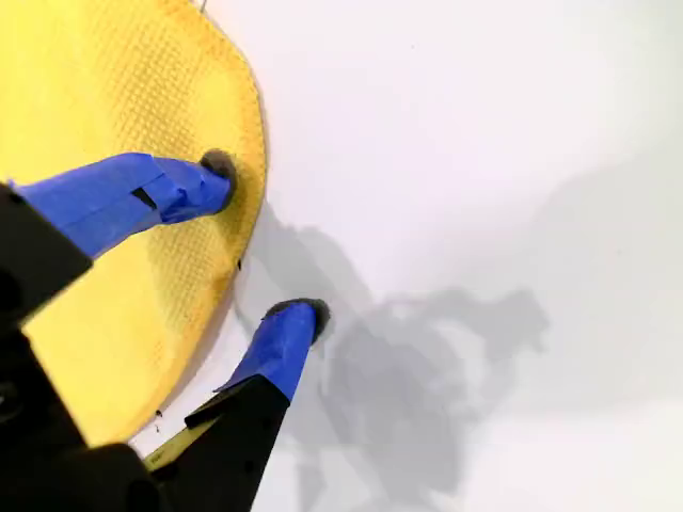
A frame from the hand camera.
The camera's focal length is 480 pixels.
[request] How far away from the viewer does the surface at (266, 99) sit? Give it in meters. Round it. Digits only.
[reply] 0.15
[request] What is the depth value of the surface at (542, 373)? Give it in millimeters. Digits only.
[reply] 141
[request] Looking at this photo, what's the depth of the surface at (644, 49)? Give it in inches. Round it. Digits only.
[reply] 5
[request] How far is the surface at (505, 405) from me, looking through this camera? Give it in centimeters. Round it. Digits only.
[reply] 15
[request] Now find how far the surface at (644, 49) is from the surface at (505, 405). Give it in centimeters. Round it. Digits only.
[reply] 10
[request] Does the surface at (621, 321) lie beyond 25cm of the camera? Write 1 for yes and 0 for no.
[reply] 0
